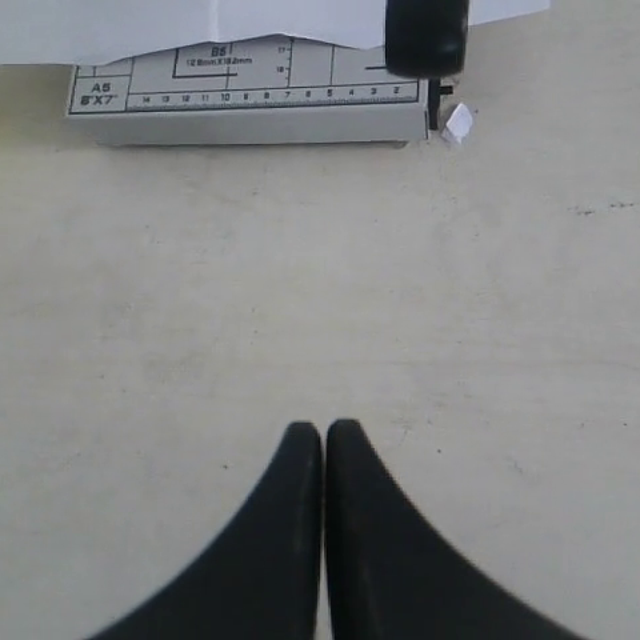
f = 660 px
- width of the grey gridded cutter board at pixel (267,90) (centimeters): 5
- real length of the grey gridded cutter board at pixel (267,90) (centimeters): 18
